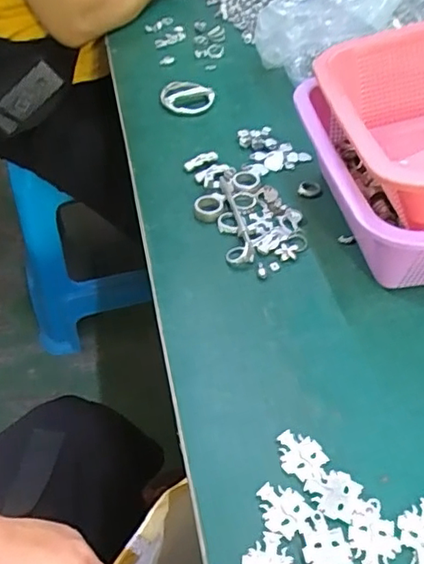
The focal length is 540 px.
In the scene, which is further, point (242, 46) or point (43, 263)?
point (43, 263)

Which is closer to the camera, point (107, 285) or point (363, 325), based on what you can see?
point (363, 325)

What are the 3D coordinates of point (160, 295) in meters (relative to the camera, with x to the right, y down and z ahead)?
(-0.040, 0.011, 0.419)

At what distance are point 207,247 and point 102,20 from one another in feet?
1.511

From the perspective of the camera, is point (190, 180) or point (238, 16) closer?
point (190, 180)

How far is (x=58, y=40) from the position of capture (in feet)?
2.591

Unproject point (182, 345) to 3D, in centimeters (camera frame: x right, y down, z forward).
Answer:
(-2.1, 4.4, 37.7)

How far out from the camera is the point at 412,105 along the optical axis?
1.597 ft

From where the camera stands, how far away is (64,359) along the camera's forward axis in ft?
4.131

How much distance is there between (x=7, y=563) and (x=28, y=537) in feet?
0.074

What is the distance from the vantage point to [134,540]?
1.213 ft

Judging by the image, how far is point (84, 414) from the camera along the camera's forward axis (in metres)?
0.606

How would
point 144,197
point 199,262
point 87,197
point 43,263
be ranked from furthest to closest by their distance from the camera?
point 43,263, point 87,197, point 144,197, point 199,262

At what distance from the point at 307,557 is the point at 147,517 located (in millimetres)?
133

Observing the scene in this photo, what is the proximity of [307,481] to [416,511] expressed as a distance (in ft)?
0.197

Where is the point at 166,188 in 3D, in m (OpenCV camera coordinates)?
(-0.042, -0.088, 0.504)

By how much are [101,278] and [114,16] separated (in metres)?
0.556

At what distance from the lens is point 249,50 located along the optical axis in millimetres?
704

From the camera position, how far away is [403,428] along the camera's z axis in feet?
1.108

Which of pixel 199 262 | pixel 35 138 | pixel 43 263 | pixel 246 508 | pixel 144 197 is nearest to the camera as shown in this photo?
pixel 246 508

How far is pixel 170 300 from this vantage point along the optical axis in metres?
0.412

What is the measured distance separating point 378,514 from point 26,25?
0.810 metres

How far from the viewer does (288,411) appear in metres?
0.347
